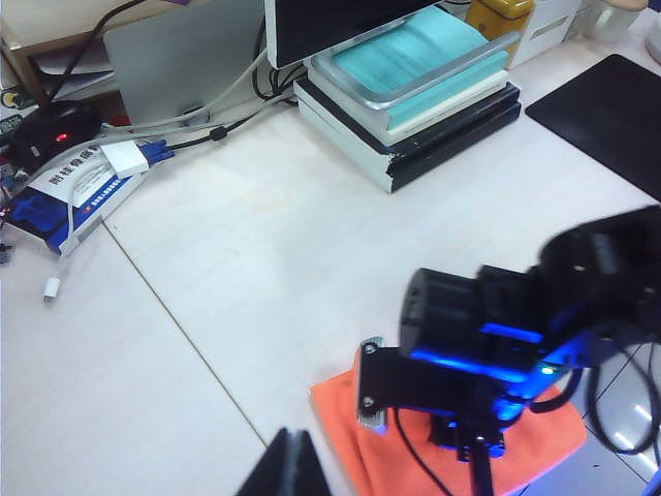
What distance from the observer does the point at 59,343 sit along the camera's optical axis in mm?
483

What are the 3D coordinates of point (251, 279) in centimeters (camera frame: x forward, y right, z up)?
(54.8, -10.3, -3.5)

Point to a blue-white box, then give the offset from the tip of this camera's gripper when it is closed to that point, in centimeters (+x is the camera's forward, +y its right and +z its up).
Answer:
[82,187], offset (48.1, -30.5, 11.3)

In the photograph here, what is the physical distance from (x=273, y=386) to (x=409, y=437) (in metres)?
0.143

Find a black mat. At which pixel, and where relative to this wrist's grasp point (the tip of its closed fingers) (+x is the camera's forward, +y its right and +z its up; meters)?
(610, 114), offset (0.712, 0.474, 0.269)

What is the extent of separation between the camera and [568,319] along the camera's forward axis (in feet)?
0.827

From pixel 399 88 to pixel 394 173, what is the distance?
11.1 cm

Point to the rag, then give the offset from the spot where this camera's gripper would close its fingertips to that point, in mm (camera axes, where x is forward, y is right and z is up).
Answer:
(337, 426), offset (355, 7, -131)

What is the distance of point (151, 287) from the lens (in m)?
0.532

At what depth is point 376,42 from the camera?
691mm

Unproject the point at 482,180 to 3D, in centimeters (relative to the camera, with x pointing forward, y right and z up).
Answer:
(68.5, 20.9, 10.1)

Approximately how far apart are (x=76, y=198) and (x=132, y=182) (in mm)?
67

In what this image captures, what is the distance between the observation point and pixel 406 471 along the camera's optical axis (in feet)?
1.423

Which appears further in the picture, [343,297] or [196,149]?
[196,149]

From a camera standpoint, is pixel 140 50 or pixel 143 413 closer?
pixel 143 413

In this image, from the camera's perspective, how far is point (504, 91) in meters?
0.737

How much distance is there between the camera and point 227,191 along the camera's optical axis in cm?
62.6

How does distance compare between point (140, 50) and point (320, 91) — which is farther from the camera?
point (320, 91)

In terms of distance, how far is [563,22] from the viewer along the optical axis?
2.863 ft

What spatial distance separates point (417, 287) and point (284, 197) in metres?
0.359
